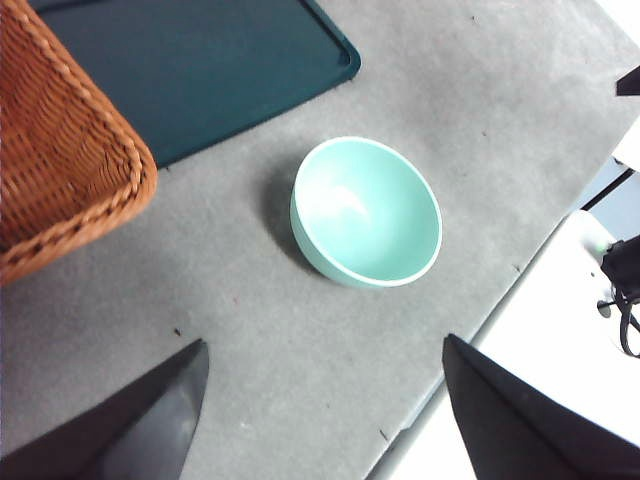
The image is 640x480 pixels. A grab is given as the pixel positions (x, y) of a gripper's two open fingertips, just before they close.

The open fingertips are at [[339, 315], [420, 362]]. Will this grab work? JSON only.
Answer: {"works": false, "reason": "misses"}

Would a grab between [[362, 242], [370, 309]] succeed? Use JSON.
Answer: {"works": true}

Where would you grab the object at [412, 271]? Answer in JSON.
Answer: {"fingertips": [[368, 237], [440, 279]]}

